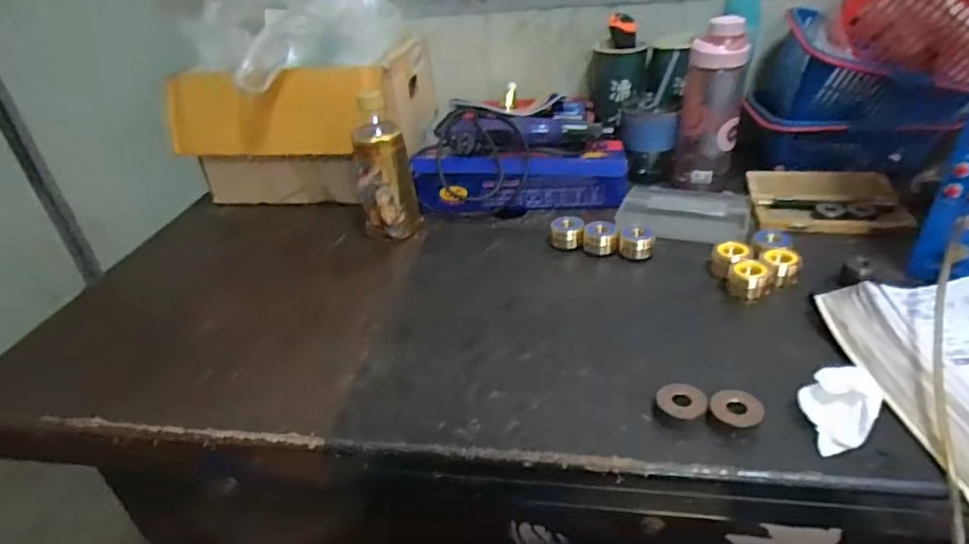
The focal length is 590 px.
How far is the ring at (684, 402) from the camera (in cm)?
48.9
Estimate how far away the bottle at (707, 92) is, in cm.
78.3
